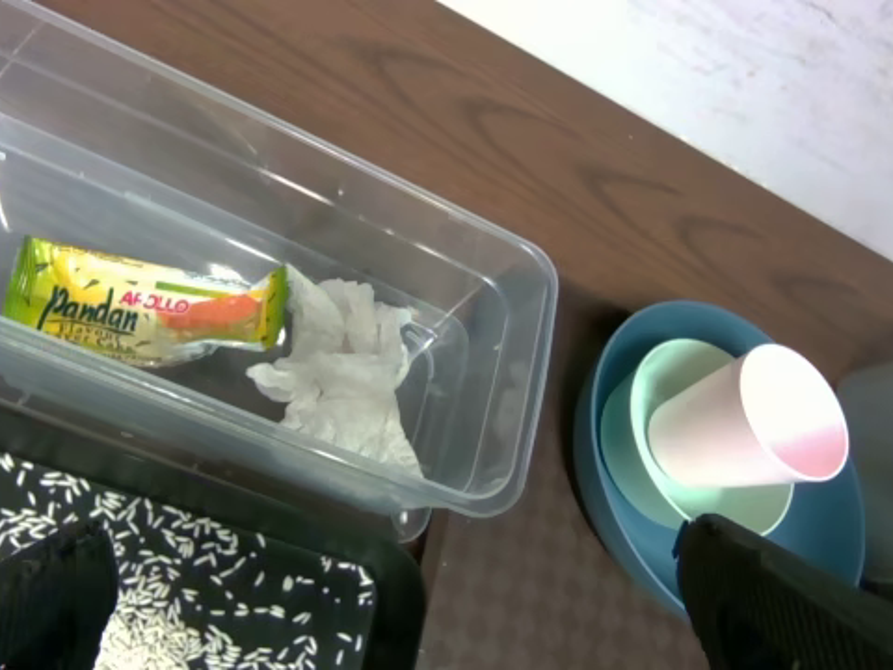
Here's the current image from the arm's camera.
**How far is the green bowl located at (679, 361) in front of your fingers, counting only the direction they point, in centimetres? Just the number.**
25.5

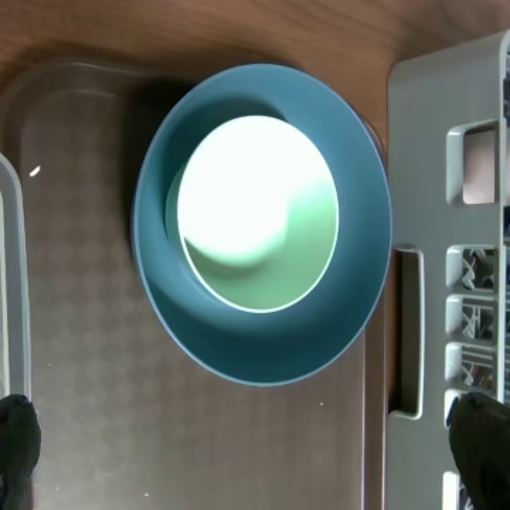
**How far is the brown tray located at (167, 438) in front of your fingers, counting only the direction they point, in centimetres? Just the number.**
15.0

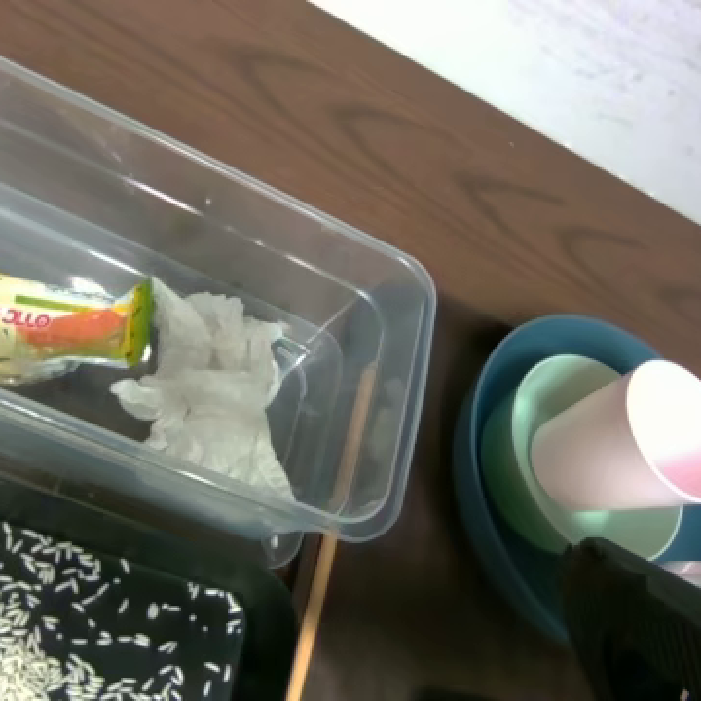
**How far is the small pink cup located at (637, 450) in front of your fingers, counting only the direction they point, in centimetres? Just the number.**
19.5

